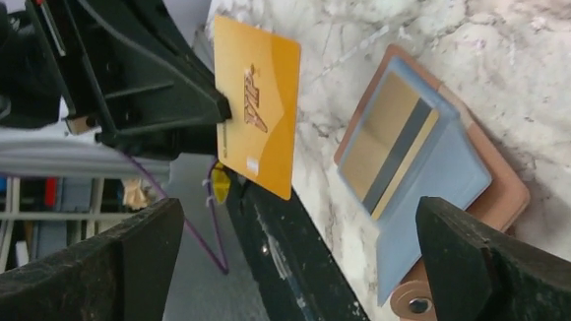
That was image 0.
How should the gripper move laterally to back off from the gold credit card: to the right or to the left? left
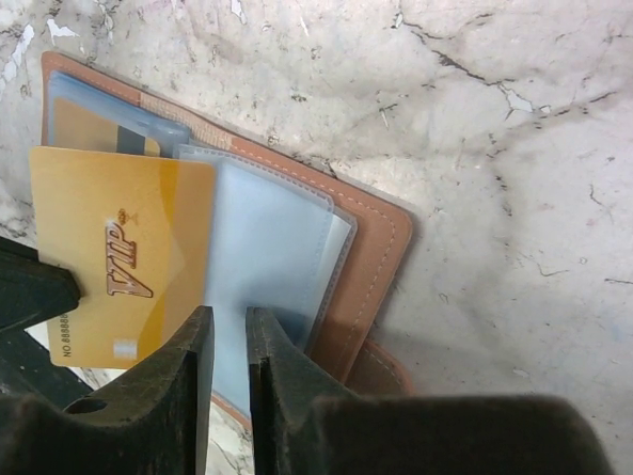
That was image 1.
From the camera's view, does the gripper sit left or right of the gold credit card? right
